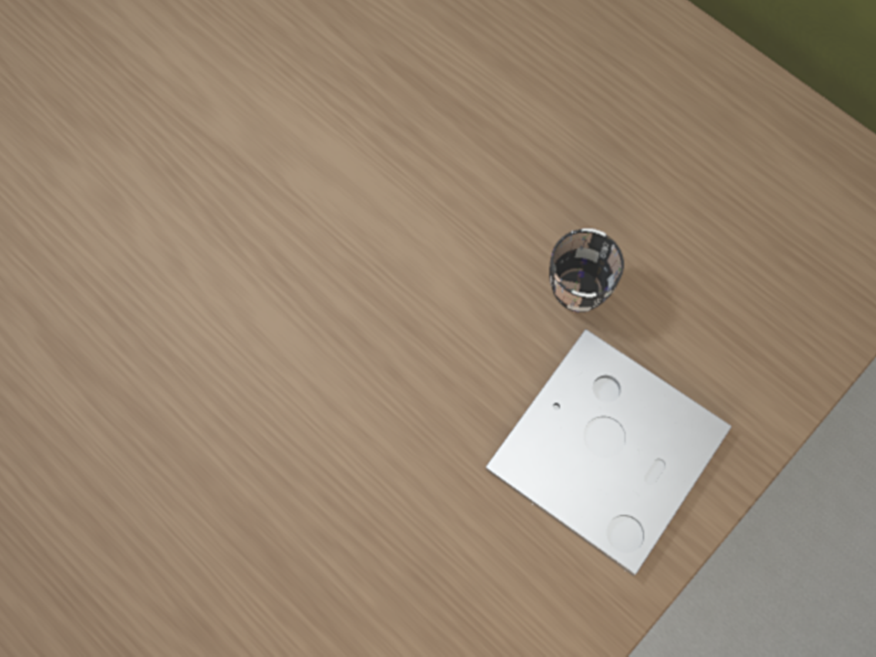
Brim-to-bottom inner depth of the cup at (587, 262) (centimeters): 7
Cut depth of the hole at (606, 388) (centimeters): 1
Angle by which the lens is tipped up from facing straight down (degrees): 20
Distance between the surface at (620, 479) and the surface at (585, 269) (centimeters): 19
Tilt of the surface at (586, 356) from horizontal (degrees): 0
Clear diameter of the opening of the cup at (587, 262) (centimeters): 6
